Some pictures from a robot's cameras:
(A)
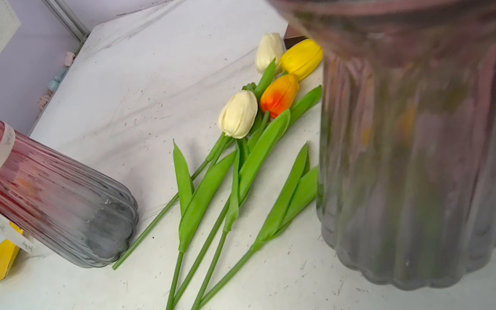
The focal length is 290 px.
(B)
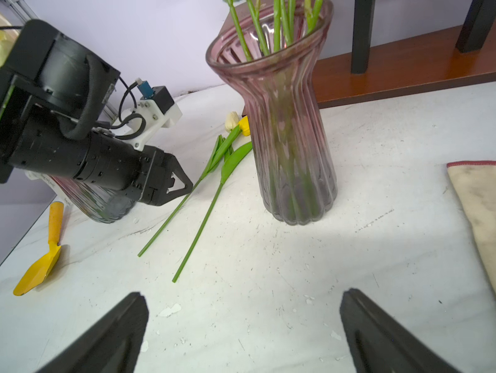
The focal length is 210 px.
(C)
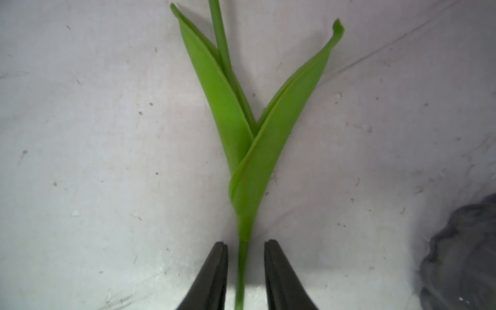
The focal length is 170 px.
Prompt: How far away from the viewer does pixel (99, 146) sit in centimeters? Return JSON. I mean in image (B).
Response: {"result_cm": 22.2}

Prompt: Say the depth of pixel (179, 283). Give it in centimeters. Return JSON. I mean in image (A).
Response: {"result_cm": 27.3}

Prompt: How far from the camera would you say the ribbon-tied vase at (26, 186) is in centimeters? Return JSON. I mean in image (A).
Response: {"result_cm": 22.3}

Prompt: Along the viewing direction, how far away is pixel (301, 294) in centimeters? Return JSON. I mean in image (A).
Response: {"result_cm": 23.9}

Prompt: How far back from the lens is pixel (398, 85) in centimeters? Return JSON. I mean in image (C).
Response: {"result_cm": 9.7}

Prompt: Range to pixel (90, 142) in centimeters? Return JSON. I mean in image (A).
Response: {"result_cm": 45.5}

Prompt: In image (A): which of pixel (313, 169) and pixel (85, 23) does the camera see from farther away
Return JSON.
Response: {"result": "pixel (85, 23)"}

